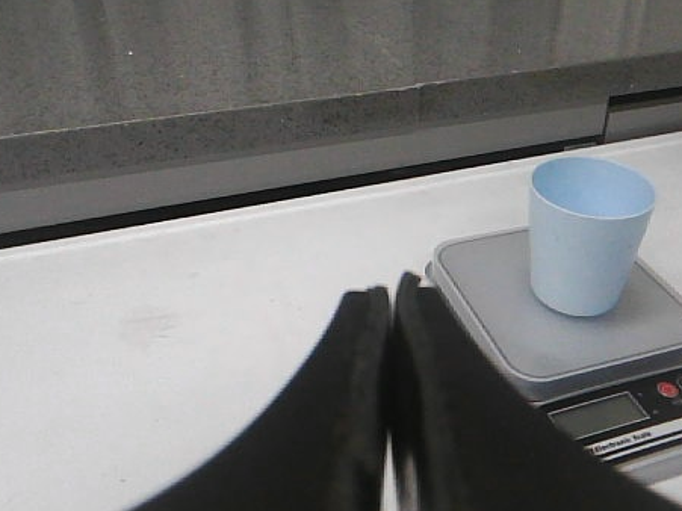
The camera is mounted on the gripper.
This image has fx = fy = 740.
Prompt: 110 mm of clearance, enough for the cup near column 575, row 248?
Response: yep

